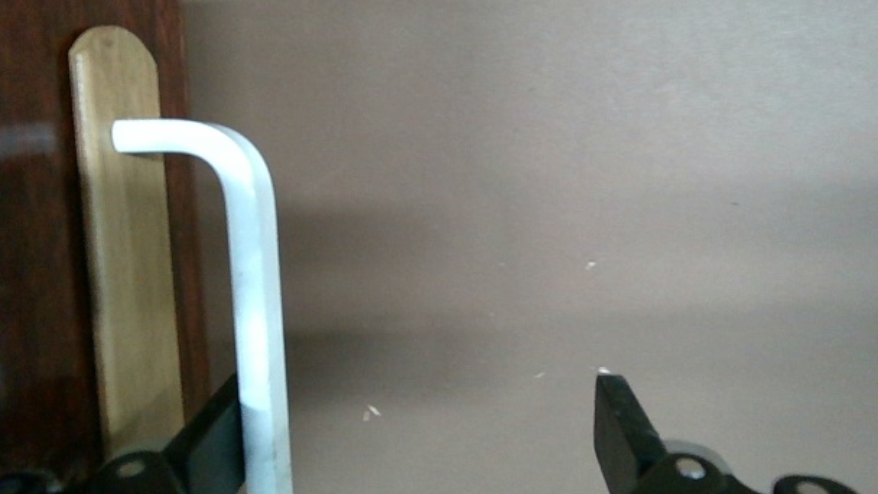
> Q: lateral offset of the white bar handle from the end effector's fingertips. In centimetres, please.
4.0 cm to the left
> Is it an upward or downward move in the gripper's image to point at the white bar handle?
up
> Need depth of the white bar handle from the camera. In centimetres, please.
12.4 cm
